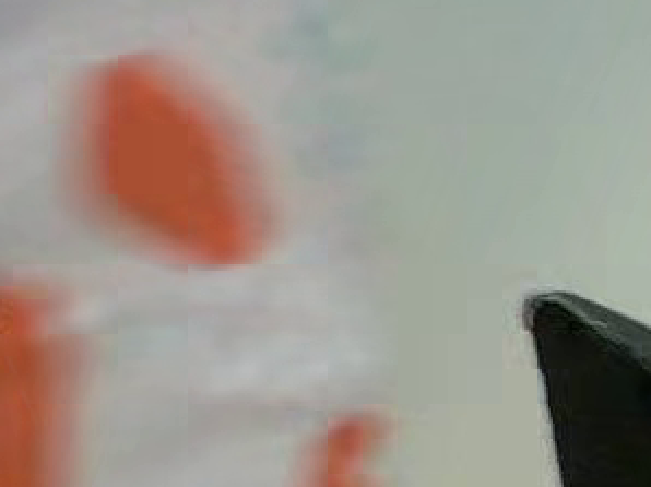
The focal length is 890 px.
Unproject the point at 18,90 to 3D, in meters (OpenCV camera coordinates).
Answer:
(-0.064, -0.032, 0.180)

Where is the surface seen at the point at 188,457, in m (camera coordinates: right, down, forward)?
(-0.027, 0.042, 0.172)

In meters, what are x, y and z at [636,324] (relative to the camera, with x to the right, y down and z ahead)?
(0.034, 0.009, 0.105)

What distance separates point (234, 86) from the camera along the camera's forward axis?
22.0 centimetres

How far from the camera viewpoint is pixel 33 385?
15.7 cm

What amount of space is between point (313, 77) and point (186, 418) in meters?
0.107

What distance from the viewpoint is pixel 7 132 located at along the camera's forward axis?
17.4cm

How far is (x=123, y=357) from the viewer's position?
17.1 cm

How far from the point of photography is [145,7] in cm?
21.2

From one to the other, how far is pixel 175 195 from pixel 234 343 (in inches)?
1.39

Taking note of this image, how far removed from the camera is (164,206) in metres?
0.191

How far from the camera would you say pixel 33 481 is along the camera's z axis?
15.1cm

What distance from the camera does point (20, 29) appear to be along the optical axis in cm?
18.7

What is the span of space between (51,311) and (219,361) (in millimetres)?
38

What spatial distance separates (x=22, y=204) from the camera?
0.557ft

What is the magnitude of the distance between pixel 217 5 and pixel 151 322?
0.304 feet

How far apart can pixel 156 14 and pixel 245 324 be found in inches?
3.15
